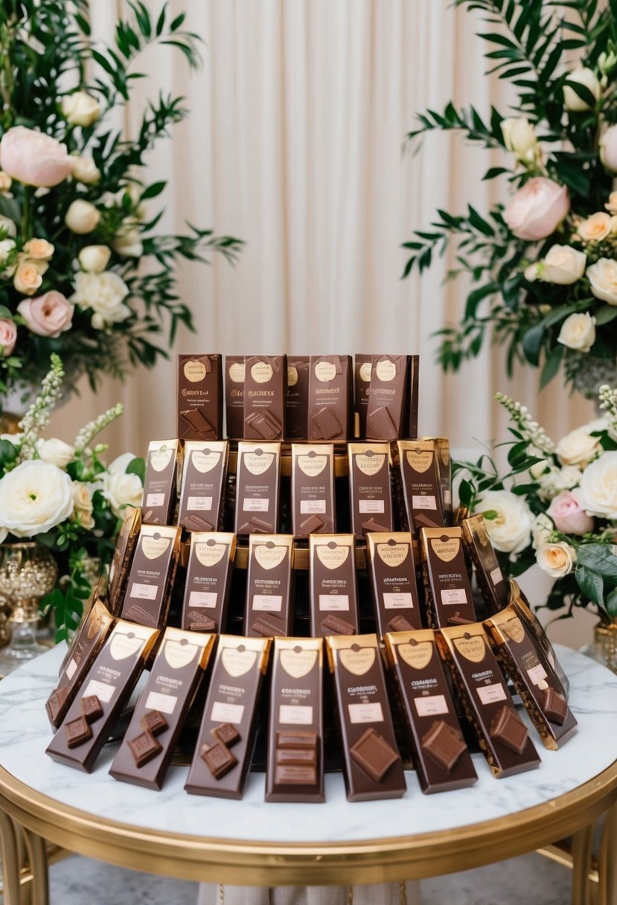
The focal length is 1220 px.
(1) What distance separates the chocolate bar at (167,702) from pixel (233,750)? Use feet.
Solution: about 0.3 ft
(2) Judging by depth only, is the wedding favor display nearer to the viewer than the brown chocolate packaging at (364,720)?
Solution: nope
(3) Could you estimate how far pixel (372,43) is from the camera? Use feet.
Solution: about 6.8 ft
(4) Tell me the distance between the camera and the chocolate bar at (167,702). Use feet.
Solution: about 4.0 ft
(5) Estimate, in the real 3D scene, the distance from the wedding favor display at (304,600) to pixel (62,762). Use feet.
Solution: about 1.1 ft
